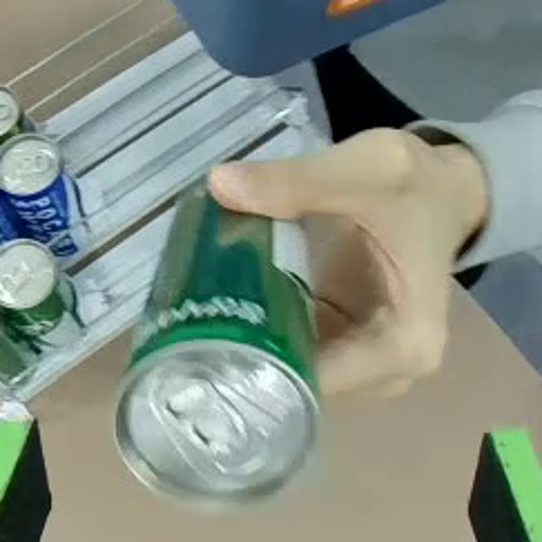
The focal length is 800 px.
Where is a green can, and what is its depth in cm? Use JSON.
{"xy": [27, 284], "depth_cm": 54.1}
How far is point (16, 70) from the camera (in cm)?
77.7
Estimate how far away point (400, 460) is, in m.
0.625
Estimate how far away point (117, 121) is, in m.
0.746
